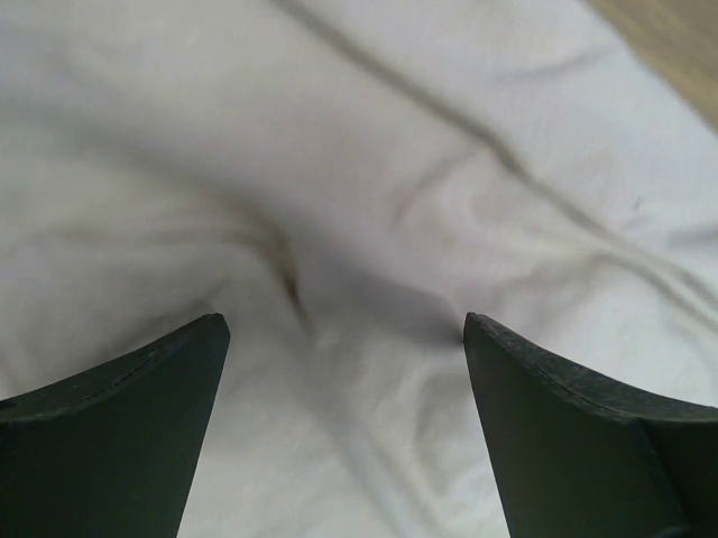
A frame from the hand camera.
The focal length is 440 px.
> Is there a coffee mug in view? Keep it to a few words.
No, no mug
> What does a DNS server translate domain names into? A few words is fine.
IP addresses
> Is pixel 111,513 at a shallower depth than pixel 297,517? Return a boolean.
True
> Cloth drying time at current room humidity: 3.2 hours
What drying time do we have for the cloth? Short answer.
3.2 hours
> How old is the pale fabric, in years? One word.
Unknown
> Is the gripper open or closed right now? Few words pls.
It's open
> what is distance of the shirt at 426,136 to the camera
About 163mm
